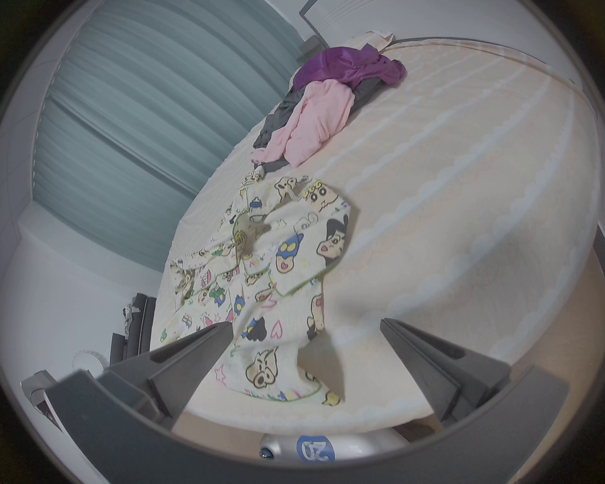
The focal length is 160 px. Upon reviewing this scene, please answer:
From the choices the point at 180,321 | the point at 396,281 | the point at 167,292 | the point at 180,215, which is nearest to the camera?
the point at 396,281

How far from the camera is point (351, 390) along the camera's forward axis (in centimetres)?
10.9

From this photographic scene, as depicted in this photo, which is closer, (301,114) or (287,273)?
(287,273)

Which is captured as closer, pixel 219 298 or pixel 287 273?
pixel 287 273

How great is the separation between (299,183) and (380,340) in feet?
0.794

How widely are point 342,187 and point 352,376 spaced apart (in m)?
0.222

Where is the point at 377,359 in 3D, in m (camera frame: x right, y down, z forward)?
(0.064, 0.098, 0.111)

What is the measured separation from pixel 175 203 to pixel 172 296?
1377mm

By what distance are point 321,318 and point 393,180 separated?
0.579 ft

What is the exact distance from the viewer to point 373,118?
243mm

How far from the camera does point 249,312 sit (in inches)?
8.34

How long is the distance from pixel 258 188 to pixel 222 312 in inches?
9.09

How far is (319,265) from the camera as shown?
170mm

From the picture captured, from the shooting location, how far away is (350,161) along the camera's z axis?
231mm

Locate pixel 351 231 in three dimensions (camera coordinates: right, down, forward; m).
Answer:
(0.057, -0.013, 0.182)

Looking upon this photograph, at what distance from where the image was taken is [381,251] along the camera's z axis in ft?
0.493

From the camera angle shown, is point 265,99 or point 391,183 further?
point 265,99

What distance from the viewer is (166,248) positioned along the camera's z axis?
179.7cm

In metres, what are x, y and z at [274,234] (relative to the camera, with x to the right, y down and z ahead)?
(-0.044, -0.013, 0.264)

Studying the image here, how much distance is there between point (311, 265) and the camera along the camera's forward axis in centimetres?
17.3

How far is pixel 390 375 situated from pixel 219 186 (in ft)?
2.884

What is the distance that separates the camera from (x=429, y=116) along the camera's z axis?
0.547 ft

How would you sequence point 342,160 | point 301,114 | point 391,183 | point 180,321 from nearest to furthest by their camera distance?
point 391,183
point 342,160
point 301,114
point 180,321
